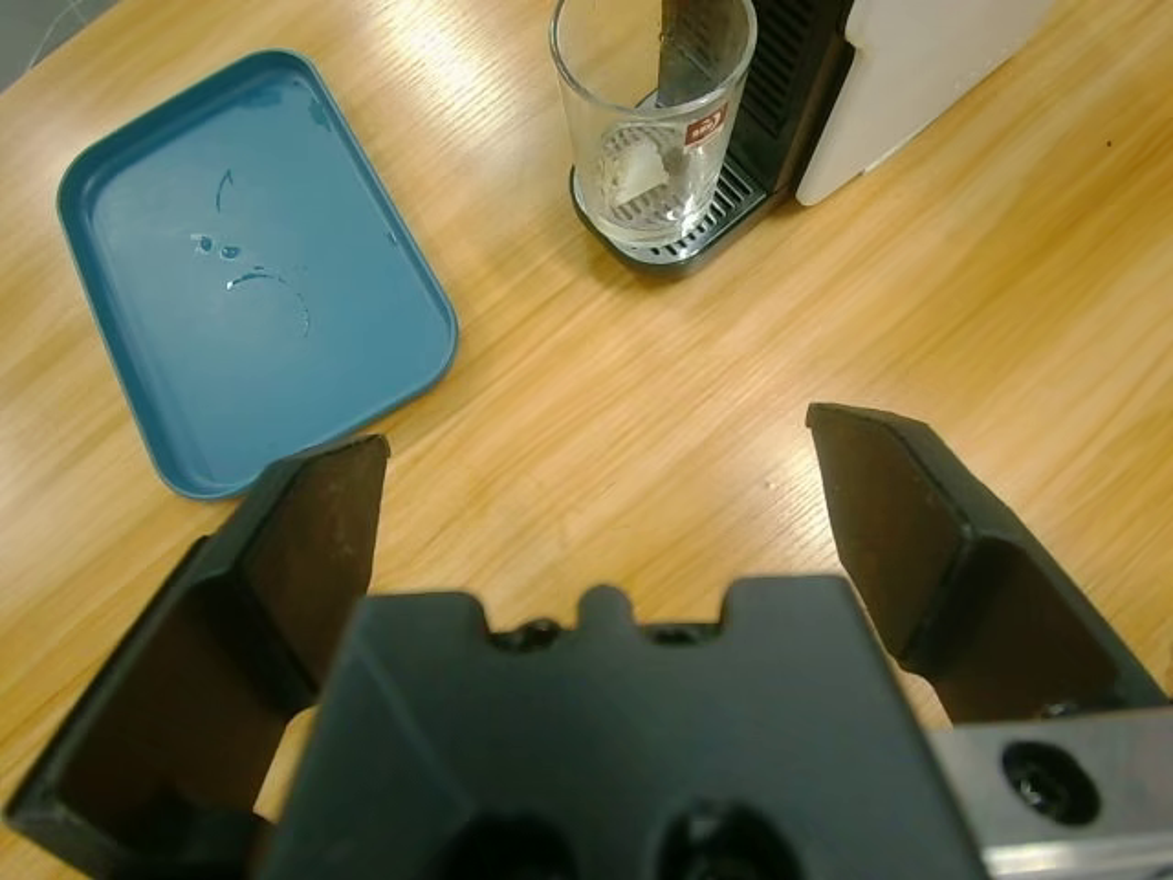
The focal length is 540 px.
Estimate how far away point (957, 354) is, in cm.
27.4
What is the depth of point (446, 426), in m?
0.281
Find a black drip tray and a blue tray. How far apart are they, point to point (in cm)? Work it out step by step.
Black drip tray: at (697, 248), depth: about 26.5 cm
Blue tray: at (248, 266), depth: about 30.0 cm
Gap across the image: about 24.2 cm
Depth gap = 30.0 - 26.5 = 3.5 cm
Straight-line distance = sqrt(gap across the image^2 + depth gap^2) = sqrt(24.2^2 + 3.5^2) = 24.5 cm
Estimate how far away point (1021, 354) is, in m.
0.272
